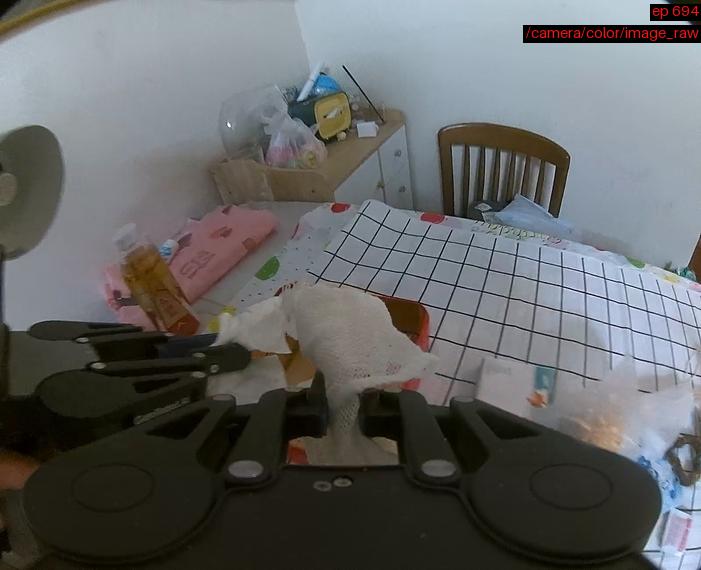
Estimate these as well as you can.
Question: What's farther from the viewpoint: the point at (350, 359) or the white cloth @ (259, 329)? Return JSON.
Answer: {"answer": "white cloth @ (259, 329)"}

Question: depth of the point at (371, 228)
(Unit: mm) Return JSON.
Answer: {"answer_mm": 545}

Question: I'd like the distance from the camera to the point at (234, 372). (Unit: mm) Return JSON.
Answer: {"answer_mm": 209}

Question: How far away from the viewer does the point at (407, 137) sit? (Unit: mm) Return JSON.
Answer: {"answer_mm": 1098}

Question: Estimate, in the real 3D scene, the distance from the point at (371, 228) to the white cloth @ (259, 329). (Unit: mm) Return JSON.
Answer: {"answer_mm": 364}

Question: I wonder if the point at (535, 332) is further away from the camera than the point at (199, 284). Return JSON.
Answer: {"answer": false}

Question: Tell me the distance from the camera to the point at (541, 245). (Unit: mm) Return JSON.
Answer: {"answer_mm": 464}

